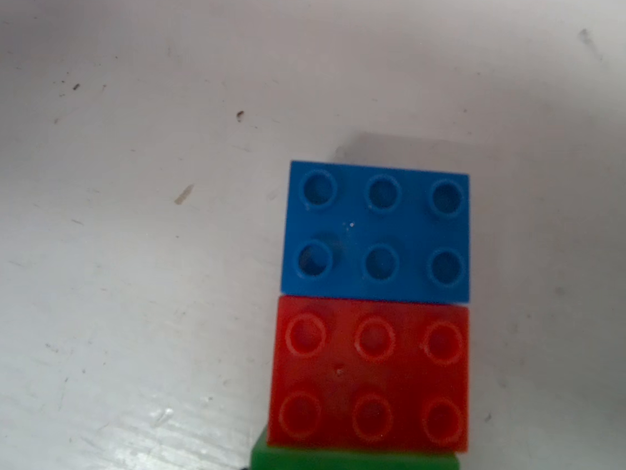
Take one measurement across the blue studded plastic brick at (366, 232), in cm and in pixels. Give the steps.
Physical span ≈ 4.1 cm
Edge pixels: (285, 227), (469, 240)
Span in pixels = √((469 − 285)² + (240 − 227)²) = 184 px
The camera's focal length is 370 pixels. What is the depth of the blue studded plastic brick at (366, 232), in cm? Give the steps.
Depth = focal length × physical span / span in pixels = 370 × 4.1 / 184 = 8.2 cm
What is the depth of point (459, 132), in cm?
12.4
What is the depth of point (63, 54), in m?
0.117
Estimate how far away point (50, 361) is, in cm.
11.4
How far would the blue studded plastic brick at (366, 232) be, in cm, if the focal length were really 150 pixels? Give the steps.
Depth = focal length × physical span / span in pixels = 150 × 4.1 / 184 = 3.3 cm
